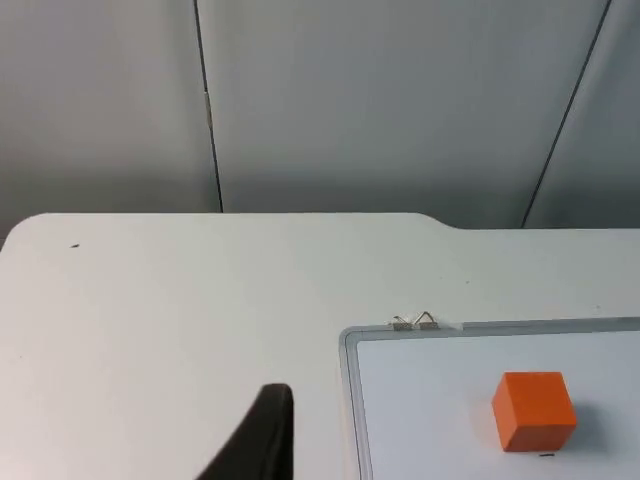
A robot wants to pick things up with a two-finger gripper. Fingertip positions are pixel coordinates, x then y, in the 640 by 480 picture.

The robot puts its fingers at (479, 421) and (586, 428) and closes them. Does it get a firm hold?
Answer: Yes

